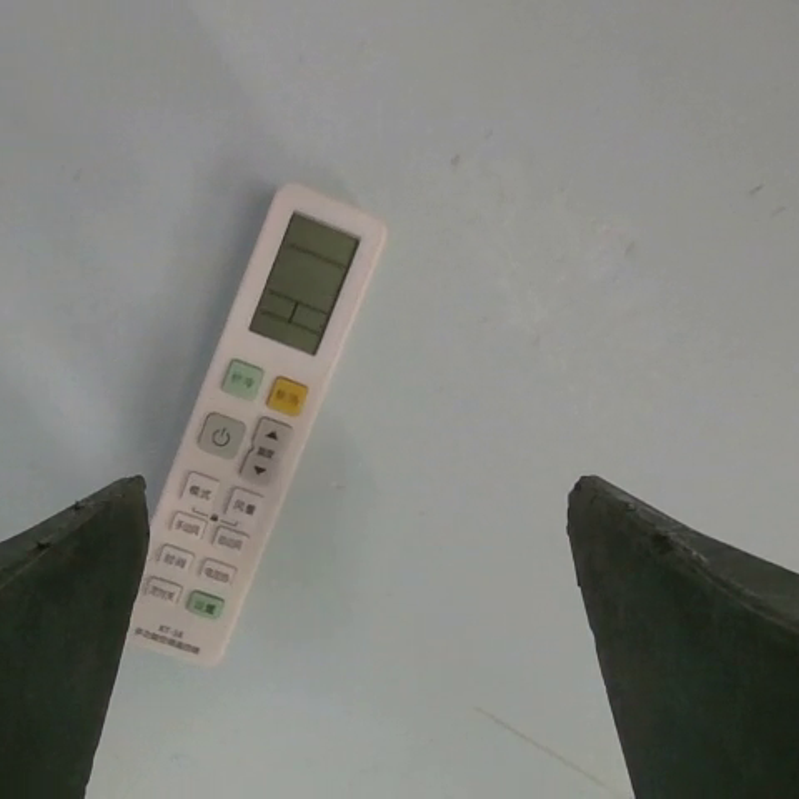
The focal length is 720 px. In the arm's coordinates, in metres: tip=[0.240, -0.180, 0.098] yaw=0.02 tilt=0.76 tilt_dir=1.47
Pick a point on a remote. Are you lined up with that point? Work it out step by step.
Remote: pixel (322, 240)
Going straight down, the gripper lands at: (330, 427)
Gap right in the image ≈ -0.003 m
Gap up in the image ≈ 0.060 m
Image right, in the arm's axes = (cos(yaw), sin(yaw)) = (cos(0.02), sin(0.02)) = (1.000, 0.020)
Image up, in the arm's axes = (-sin(yaw), cos(yaw)) = (-0.020, 1.000)
Move = gap right × image right + gap up × image up = -0.003 × (1.000, 0.020) + 0.060 × (-0.020, 1.000) = (-0.004, 0.060) m
Target = tip + move = (0.240, -0.180) + (-0.004, 0.060) = (0.236, -0.120) m
Length of the move = √((-0.004)² + 0.060²) = 0.060 m
Lined up (within 0.02 m)? 0.060 ≥ 0.02, so no
